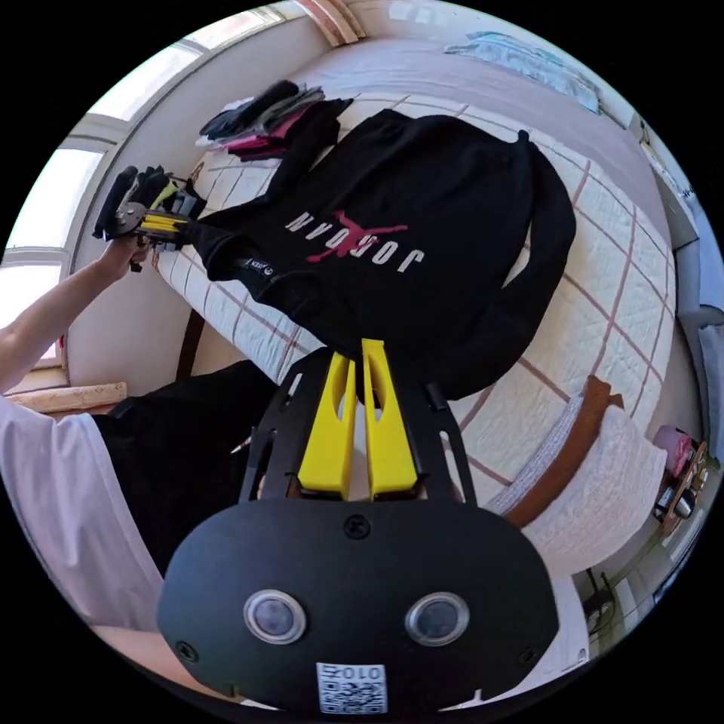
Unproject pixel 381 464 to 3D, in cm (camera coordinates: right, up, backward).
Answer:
(0.7, -3.2, -6.6)

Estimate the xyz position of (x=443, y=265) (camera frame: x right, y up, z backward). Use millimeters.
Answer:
(87, 108, -198)

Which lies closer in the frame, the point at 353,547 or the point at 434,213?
the point at 353,547

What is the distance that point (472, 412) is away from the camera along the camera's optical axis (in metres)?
0.214

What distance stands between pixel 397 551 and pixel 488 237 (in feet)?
0.917

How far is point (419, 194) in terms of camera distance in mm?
209

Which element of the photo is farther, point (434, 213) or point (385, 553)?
point (434, 213)

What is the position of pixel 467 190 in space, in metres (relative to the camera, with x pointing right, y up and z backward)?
(0.136, 0.227, -0.191)

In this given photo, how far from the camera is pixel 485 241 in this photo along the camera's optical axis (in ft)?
0.618

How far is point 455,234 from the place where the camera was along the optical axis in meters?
0.197

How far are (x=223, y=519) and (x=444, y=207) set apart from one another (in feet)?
1.043

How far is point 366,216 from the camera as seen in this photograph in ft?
0.745

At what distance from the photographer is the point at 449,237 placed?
7.83 inches

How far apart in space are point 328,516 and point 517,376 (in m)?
0.243

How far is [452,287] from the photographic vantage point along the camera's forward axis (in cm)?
19.5

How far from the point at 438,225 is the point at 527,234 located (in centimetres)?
11.4

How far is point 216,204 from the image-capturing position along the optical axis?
1.111ft

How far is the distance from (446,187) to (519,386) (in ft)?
0.846

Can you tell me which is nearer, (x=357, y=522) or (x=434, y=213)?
(x=357, y=522)

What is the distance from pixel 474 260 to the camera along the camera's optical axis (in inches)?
7.51

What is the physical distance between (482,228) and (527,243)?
0.060 m
